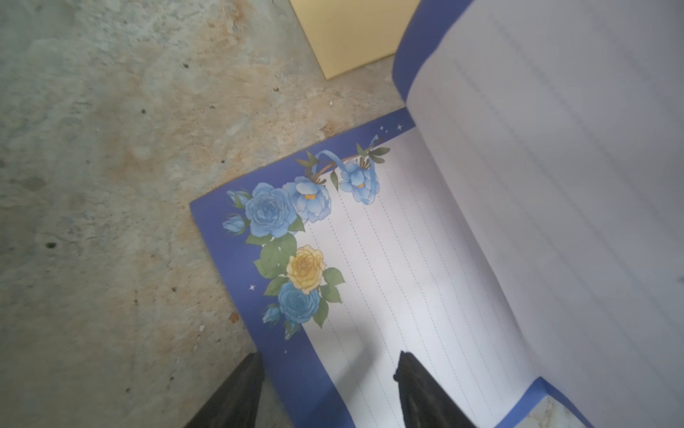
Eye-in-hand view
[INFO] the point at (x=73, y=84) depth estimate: 9 centimetres
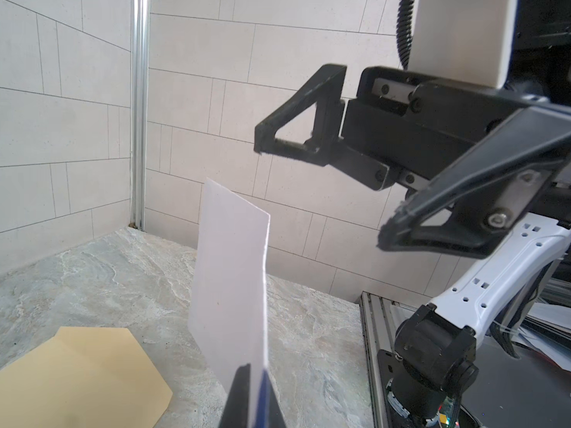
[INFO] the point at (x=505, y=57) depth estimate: 14 centimetres
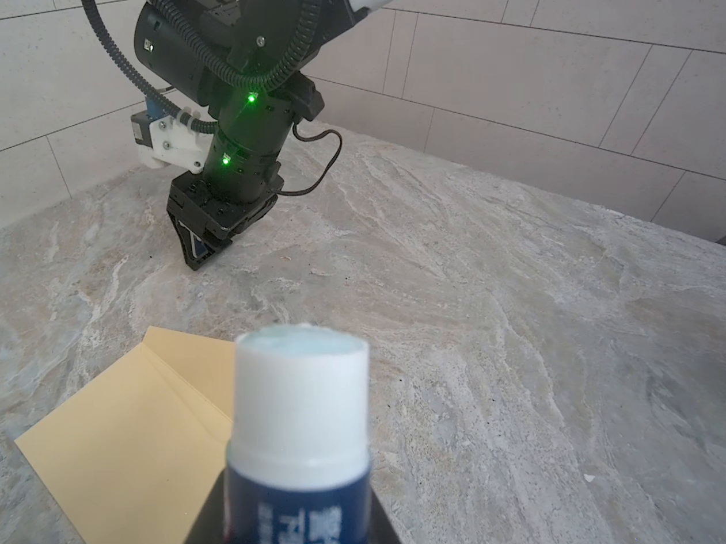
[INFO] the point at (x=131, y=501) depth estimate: 23 centimetres
